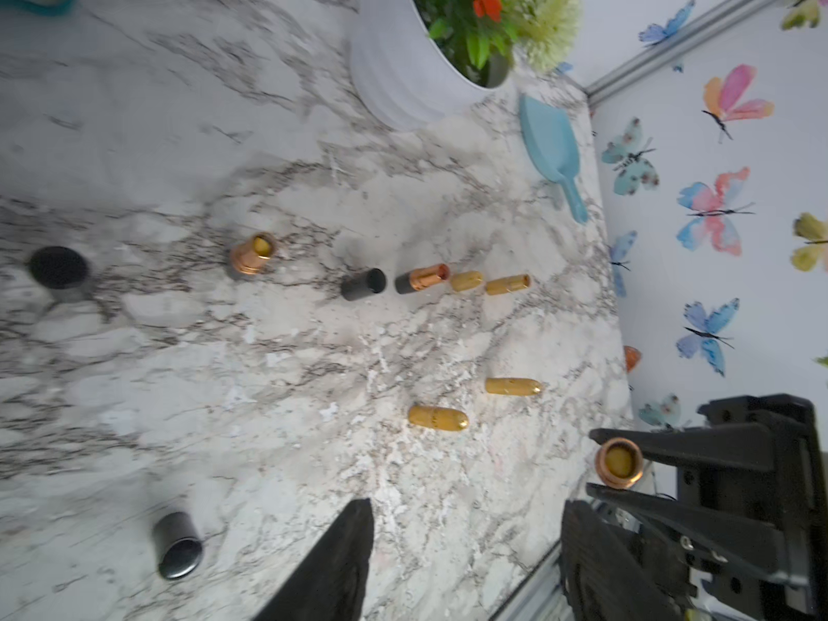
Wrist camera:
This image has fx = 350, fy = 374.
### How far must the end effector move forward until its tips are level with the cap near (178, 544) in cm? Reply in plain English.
Around 5.4 centimeters forward.

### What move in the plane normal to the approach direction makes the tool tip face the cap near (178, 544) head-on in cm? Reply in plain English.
Move 15.7 centimeters to the left and 10.1 centimeters down.

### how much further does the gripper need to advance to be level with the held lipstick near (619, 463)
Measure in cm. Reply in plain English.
Something like 5.0 centimeters.

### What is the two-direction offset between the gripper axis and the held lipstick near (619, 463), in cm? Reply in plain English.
The alignment correction needed for the held lipstick near (619, 463) in the gripper's frame is 6.9 centimeters to the right and 3.8 centimeters down.

